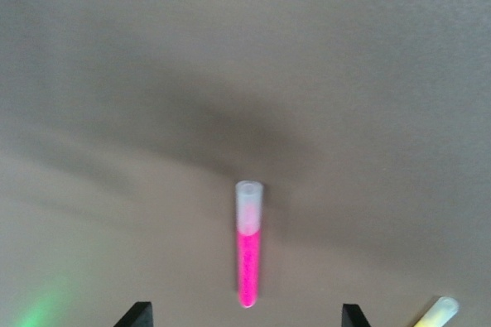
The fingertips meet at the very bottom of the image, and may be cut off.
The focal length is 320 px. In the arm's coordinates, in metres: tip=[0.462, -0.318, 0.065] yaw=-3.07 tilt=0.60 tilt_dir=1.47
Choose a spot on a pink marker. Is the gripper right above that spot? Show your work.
Pink marker: at (248, 252)
Spot straight below the gripper: (263, 228)
Offset right in the picture ≈ -0.010 m
Offset up in the picture ≈ -0.019 m
Picture right, in the arm's axes = (cos(yaw), sin(yaw)) = (cos(-3.07), sin(-3.07)) = (-0.997, -0.072)
Picture up, in the arm's axes = (-sin(yaw), cos(yaw)) = (0.072, -0.997)
Move = offset right × picture right + offset up × picture up = -0.010 × (-0.997, -0.072) + (-0.019) × (0.072, -0.997) = (0.009, 0.020) m
Goal = tip + move = (0.462, -0.318) + (0.009, 0.020) = (0.471, -0.298) m
Distance to move = √(0.009² + 0.020²) = 0.022 m
Lined up (within 0.02 m)? 0.022 ≥ 0.02, so no
